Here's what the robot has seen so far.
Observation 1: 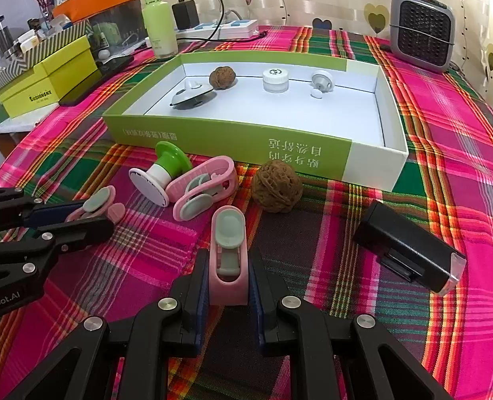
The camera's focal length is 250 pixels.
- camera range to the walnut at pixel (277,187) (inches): 5.1
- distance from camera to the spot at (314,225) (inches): 5.5
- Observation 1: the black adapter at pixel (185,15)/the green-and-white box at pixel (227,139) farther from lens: black adapter
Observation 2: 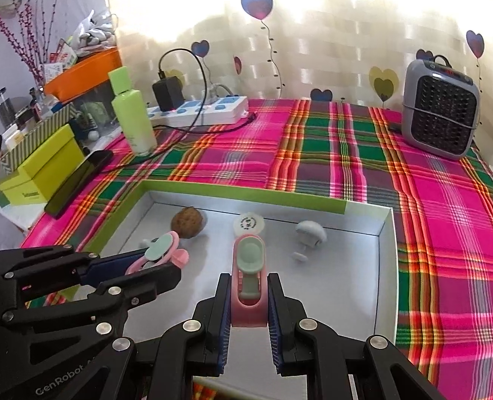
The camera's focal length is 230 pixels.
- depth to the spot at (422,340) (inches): 4.0
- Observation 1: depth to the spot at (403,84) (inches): 9.5
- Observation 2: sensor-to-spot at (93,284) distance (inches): 4.4
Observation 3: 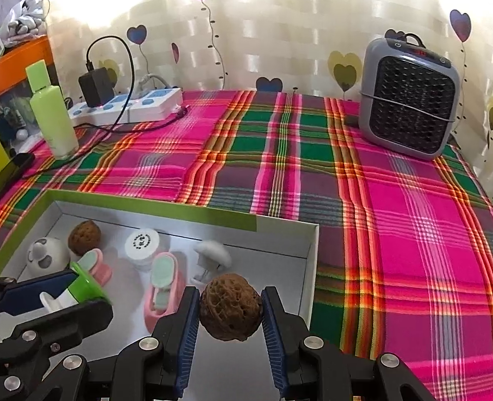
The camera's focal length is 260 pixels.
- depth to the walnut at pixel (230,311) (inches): 3.8
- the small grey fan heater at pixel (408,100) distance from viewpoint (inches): 8.7
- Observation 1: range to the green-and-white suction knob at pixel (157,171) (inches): 5.8
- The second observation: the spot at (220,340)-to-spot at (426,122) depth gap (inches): 6.3
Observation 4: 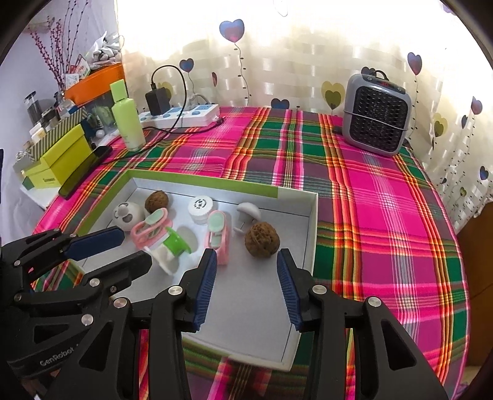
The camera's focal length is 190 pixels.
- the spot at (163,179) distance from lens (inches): 8.3
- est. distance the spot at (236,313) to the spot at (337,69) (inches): 19.6
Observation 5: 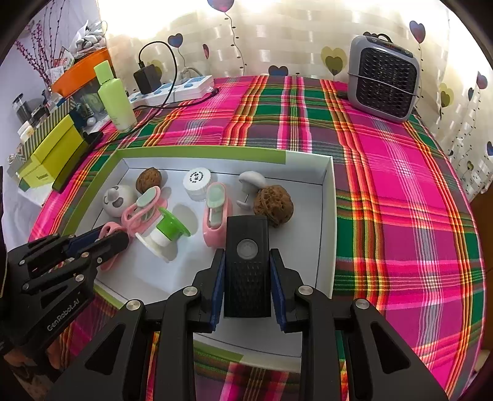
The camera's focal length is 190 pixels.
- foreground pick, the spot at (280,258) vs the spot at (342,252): spot at (280,258)
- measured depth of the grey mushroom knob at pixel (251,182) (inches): 5.7
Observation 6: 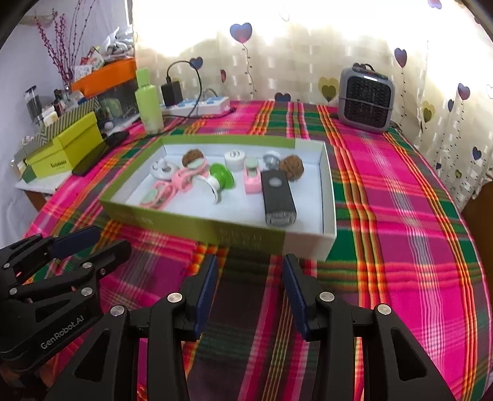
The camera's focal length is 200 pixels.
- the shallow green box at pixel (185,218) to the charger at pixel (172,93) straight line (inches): 17.0
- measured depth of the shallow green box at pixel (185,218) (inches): 6.0
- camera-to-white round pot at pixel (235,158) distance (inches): 9.3
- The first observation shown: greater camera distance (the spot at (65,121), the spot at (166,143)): spot at (65,121)
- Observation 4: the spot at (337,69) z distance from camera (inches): 12.5
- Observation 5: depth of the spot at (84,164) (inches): 10.3
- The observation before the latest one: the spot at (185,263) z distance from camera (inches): 5.4
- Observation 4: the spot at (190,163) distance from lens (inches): 10.7
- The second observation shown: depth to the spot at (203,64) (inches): 19.1
